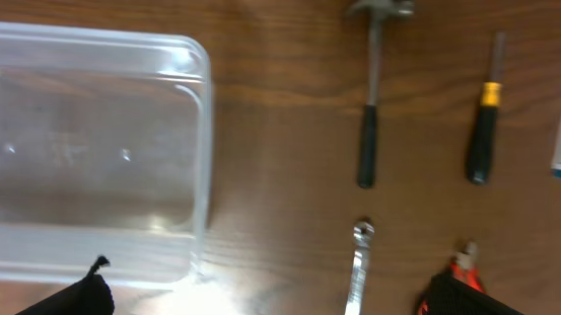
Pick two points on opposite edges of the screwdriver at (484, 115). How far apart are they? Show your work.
Physical span ≈ 14.8 cm
Endpoints: (476, 183), (495, 35)
Apparent span = √((495 − 476)² + (183 − 35)²) = 149 px
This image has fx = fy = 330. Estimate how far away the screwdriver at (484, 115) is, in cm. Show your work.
Distance from the camera = focal length × physical span / apparent span = 330 × 14.8 / 149 = 32.8 cm
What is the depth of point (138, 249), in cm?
34.5
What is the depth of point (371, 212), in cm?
34.0
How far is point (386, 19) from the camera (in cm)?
31.7
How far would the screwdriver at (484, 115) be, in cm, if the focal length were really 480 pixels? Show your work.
Distance from the camera = focal length × physical span / apparent span = 480 × 14.8 / 149 = 47.7 cm
